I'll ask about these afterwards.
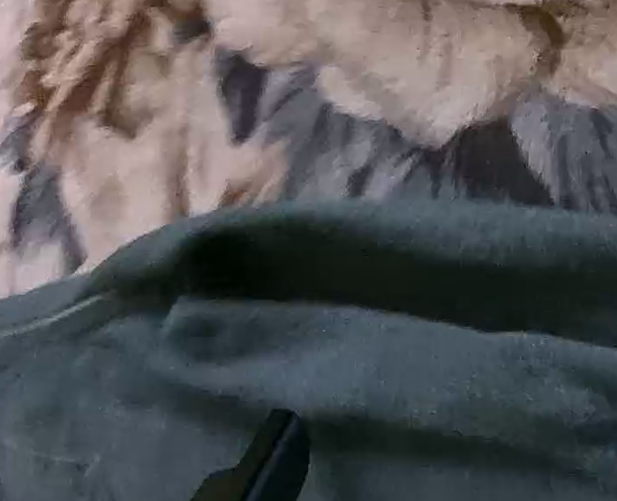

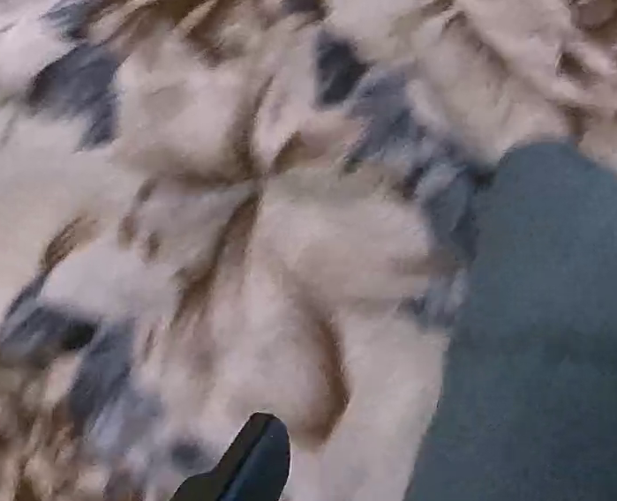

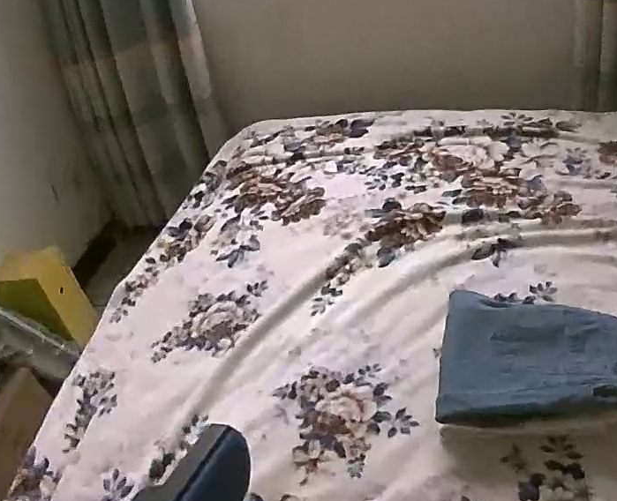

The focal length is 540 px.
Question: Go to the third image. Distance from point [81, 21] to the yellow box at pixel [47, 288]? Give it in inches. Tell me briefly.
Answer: approx 41.8 in

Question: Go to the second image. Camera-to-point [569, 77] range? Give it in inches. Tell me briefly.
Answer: Roughly 8.8 in.

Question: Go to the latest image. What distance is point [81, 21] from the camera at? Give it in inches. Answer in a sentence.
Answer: It's roughly 79.1 in from the lens.

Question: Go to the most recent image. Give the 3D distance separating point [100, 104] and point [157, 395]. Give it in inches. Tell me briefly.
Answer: Around 63.6 in, point to point.

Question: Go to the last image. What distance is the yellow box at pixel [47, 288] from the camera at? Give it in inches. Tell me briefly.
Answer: Close to 72.6 in.

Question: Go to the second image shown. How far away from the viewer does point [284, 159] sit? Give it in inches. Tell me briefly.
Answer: 9.0 in from the camera.

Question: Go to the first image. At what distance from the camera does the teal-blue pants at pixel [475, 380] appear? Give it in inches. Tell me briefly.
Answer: About 4.5 in from the camera.

